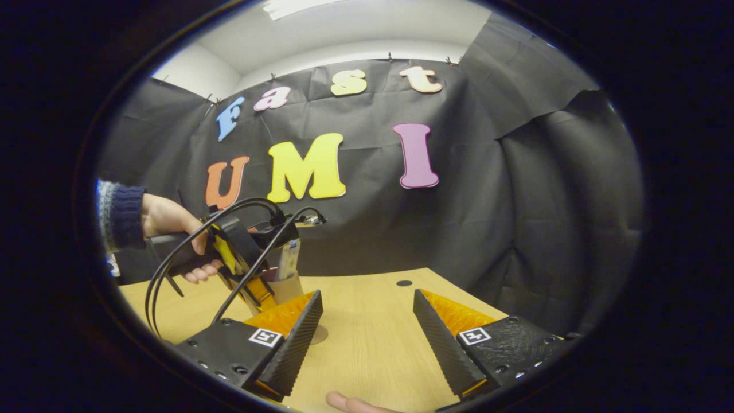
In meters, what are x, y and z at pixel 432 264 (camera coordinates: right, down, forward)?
(0.251, 0.240, 0.668)

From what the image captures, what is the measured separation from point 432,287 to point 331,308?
0.989ft

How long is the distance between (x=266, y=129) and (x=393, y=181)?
74.6cm

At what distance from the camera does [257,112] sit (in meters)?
0.794

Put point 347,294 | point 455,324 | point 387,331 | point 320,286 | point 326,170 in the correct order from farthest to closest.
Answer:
point 326,170 → point 320,286 → point 347,294 → point 387,331 → point 455,324

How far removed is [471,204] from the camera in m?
0.629

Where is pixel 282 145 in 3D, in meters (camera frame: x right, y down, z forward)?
(-0.411, -0.356, 0.757)

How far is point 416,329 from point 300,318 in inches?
12.16

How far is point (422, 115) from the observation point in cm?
68.1

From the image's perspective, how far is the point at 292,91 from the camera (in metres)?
0.803

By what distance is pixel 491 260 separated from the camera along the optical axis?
612mm

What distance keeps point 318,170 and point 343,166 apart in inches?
4.30

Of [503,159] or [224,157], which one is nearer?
[503,159]

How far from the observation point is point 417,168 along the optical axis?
65.1 cm

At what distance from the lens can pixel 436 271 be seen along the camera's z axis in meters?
0.663

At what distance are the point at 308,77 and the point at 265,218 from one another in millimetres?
997

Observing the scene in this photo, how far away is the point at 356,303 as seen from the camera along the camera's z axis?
1.453 feet

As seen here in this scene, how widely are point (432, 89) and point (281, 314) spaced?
1.050 metres

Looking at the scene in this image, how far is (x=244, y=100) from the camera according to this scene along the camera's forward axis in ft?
2.699

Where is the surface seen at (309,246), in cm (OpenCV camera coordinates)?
(-23.4, 16.0, 68.7)

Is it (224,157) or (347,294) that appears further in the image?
(224,157)

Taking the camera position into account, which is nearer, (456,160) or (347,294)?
(347,294)

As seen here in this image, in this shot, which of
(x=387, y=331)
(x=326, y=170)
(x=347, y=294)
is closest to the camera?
(x=387, y=331)
